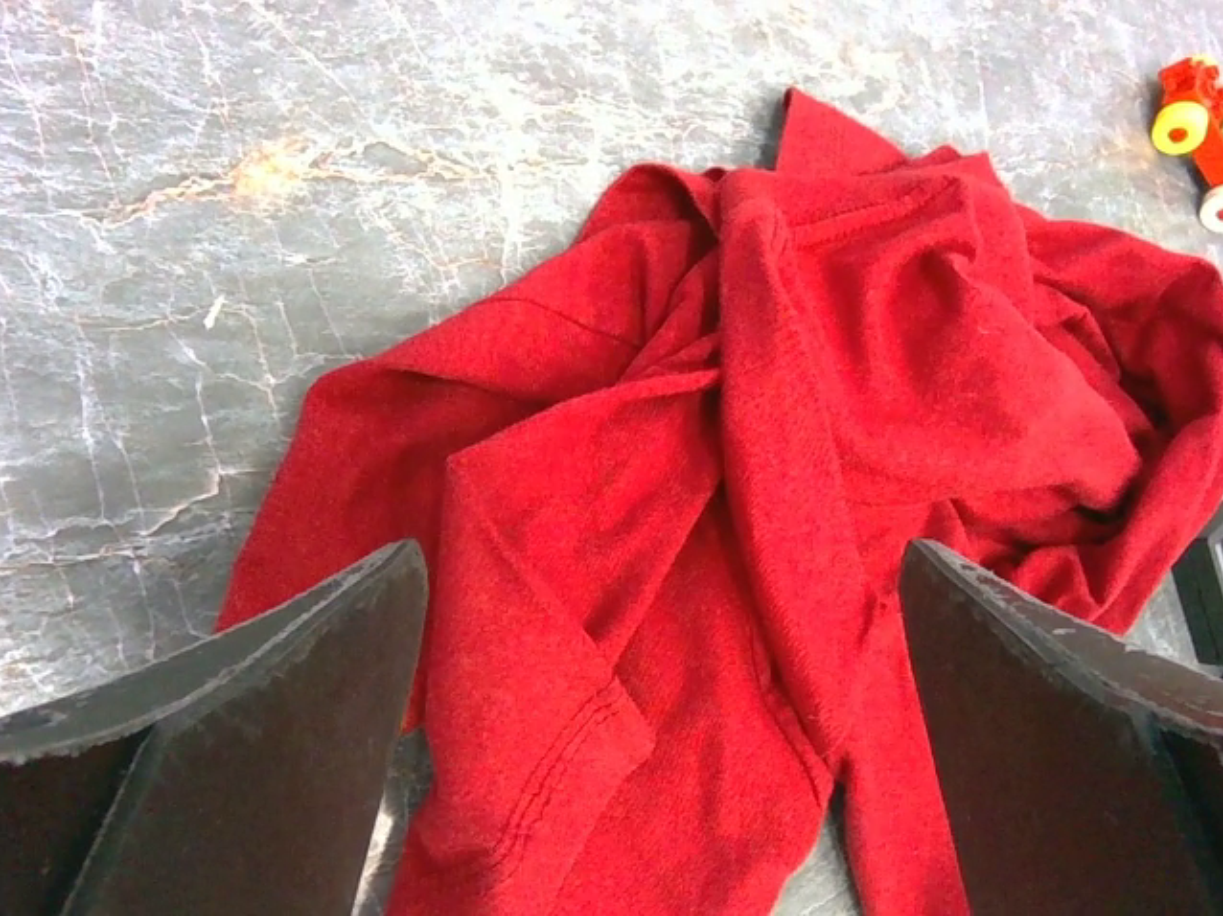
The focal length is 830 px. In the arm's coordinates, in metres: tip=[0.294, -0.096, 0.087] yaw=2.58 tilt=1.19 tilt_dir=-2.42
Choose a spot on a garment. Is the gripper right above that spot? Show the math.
Garment: at (825, 365)
Spot straight below the gripper: (540, 580)
Error right in the image ≈ 0.082 m
Error up in the image ≈ 0.063 m
Image right, in the arm's axes = (cos(yaw), sin(yaw)) = (cos(2.58), sin(2.58)) = (-0.846, 0.533)
Image up, in the arm's axes = (-sin(yaw), cos(yaw)) = (-0.533, -0.846)
Move = error right * image right + error up * image up = 0.082 * (-0.846, 0.533) + 0.063 * (-0.533, -0.846) = (-0.103, -0.010) m
Target = tip + move = (0.294, -0.096) + (-0.103, -0.010) = (0.191, -0.106) m
Distance to move = sqrt((-0.103)^2 + (-0.010)^2) = 0.103 m
Lined up (within 0.02 m)? 0.103 >= 0.02, so no
